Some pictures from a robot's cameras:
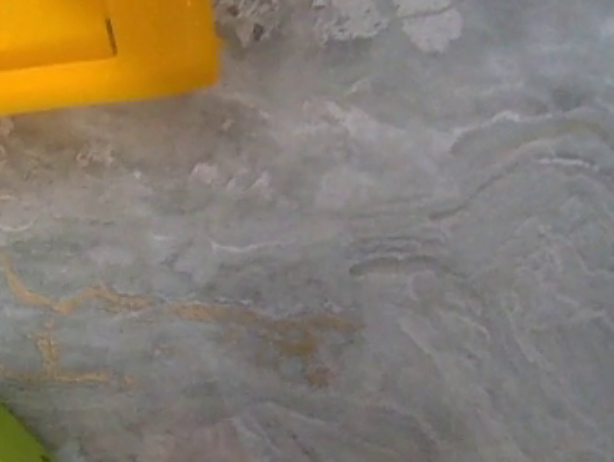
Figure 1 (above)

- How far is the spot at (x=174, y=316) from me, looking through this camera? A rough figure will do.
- 140 mm
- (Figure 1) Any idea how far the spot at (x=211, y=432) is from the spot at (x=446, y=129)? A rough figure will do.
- 77 mm
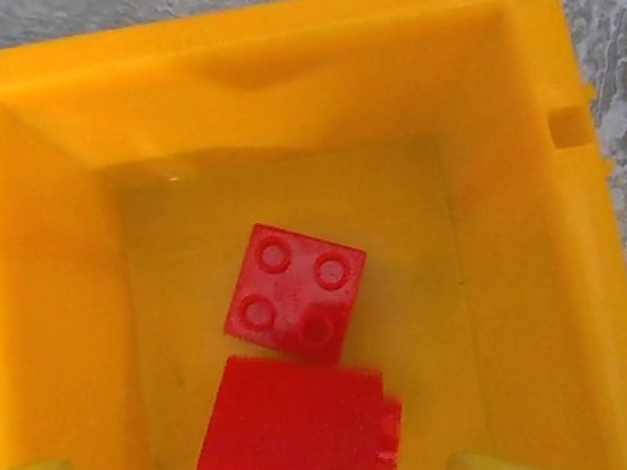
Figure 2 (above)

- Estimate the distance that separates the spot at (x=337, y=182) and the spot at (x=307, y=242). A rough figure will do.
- 32 mm
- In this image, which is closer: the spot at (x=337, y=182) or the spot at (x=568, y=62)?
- the spot at (x=568, y=62)
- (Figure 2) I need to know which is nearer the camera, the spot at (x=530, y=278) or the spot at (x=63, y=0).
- the spot at (x=530, y=278)
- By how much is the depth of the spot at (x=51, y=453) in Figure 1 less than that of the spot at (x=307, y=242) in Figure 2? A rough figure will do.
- 29 mm
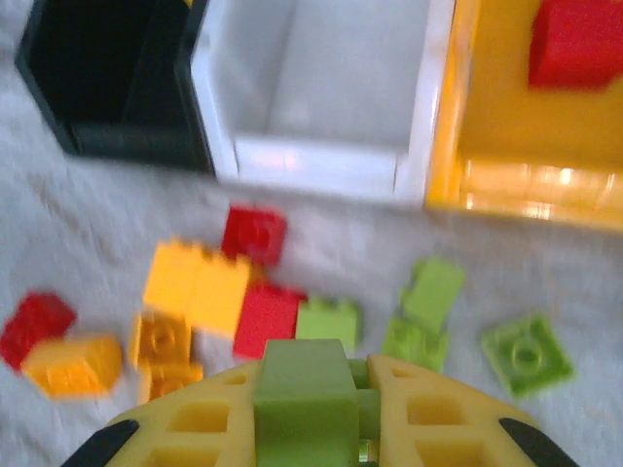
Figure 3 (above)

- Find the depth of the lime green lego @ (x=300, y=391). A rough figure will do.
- 69 mm
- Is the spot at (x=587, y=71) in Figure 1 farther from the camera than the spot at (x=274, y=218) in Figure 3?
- no
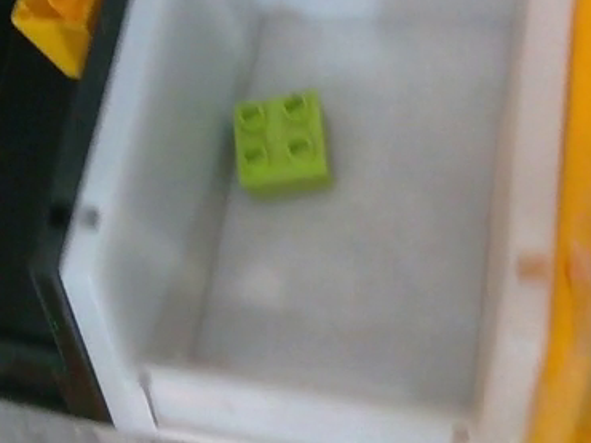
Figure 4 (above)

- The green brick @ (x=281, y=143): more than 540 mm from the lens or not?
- no
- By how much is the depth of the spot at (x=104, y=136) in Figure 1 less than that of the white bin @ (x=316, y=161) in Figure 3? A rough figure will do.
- 60 mm
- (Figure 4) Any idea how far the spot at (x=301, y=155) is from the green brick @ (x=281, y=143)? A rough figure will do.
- 9 mm
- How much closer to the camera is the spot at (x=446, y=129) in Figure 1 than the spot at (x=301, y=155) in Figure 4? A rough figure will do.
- 74 mm
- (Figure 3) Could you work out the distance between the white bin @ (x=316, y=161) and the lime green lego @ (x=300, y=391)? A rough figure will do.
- 151 mm
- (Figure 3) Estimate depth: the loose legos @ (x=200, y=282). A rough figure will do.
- 219 mm
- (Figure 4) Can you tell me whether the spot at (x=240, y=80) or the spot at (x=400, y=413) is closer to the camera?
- the spot at (x=400, y=413)
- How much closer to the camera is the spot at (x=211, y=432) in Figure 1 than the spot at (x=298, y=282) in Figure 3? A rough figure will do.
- 99 mm
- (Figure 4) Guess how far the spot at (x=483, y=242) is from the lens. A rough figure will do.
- 218 mm
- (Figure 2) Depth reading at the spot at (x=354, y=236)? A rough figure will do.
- 187 mm
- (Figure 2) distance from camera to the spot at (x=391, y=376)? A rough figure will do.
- 181 mm
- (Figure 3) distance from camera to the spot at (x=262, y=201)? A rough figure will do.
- 253 mm
